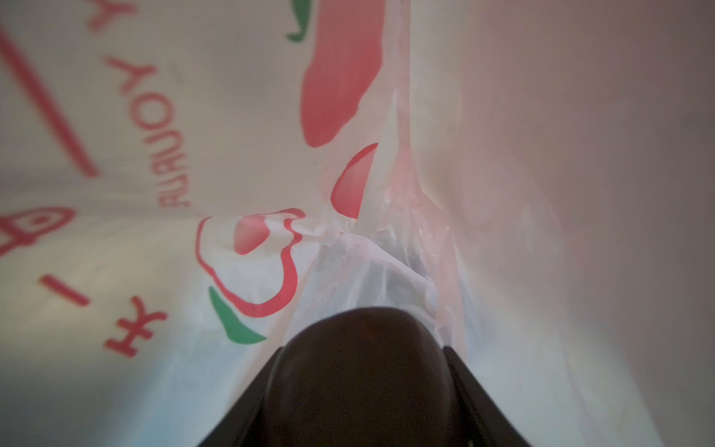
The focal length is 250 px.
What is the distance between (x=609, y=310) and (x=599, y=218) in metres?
0.039

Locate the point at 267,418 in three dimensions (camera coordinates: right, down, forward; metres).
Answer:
(-0.027, 0.050, 0.066)

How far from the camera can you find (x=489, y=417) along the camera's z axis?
0.062 metres

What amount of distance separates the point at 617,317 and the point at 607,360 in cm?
2.3

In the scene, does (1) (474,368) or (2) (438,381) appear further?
(1) (474,368)

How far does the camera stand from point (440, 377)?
70 millimetres

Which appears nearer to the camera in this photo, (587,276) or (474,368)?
(587,276)

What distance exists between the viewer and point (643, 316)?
98 mm

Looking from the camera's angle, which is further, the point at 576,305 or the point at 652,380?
the point at 576,305

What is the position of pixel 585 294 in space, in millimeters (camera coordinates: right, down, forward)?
(104, 34, 118)

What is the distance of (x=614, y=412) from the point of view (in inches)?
4.57

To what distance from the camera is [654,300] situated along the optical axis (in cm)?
9.4

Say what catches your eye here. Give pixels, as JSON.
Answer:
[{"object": "dark purple plum", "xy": [359, 340]}]

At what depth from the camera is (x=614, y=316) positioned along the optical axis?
10.8 centimetres

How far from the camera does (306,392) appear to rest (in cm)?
6.6

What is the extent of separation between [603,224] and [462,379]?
89mm

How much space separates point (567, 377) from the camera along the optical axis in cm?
13.6
